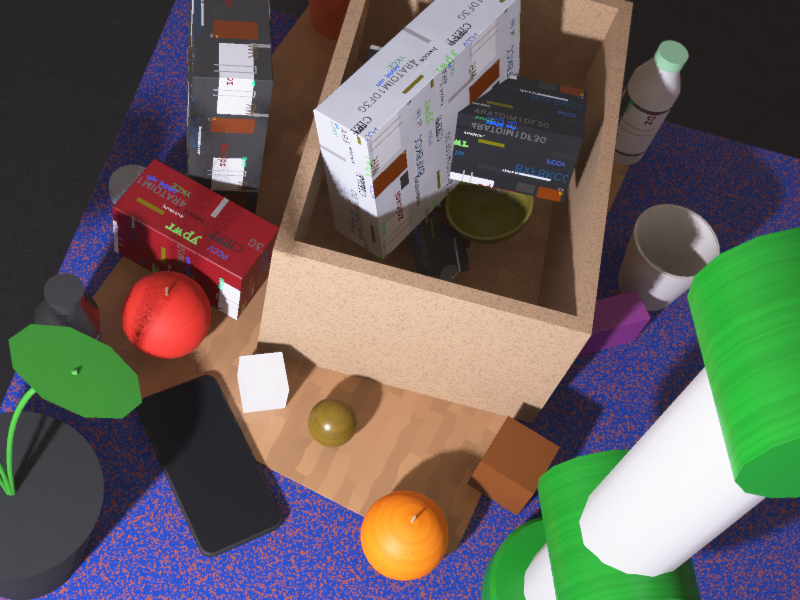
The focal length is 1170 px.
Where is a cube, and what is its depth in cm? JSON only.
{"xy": [262, 382], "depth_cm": 100.2}
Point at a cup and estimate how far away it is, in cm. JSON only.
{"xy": [669, 250], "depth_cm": 116.9}
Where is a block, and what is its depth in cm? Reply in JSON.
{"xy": [616, 321], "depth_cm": 109.2}
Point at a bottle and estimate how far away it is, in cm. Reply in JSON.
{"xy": [648, 101], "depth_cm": 116.3}
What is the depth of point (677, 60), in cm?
113.1
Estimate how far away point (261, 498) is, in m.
0.980
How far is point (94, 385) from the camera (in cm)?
70.3
